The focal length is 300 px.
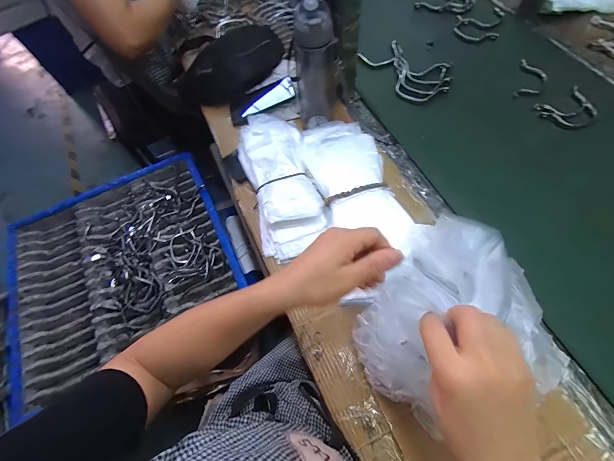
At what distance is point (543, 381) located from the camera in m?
0.398

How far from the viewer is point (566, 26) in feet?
2.402

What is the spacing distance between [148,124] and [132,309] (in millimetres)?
769

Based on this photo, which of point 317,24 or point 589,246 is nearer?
point 317,24

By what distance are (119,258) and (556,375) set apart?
92.2 centimetres

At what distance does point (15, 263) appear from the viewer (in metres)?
0.814

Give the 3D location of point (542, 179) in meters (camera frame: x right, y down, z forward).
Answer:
(0.467, -0.101, 0.590)

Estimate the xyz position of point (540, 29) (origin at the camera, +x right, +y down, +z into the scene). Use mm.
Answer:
(581, -501, 740)

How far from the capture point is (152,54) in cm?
79.3

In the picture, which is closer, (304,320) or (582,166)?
(304,320)

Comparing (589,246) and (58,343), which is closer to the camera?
(589,246)

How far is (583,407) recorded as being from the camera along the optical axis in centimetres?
40.3

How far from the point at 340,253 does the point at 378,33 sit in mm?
717

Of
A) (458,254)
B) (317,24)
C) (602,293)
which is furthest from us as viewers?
(602,293)

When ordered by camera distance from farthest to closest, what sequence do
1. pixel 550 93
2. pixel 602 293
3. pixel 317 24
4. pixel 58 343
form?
pixel 58 343 > pixel 550 93 > pixel 602 293 > pixel 317 24

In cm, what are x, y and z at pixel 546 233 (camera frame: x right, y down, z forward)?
(47.0, 0.6, 58.2)

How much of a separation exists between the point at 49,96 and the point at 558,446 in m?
2.981

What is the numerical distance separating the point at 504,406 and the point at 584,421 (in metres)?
0.328

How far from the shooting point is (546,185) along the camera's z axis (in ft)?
1.926

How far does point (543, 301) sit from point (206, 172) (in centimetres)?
128.7

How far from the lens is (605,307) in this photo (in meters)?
0.525

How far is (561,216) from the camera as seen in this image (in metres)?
0.572

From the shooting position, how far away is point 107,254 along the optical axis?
0.810 meters
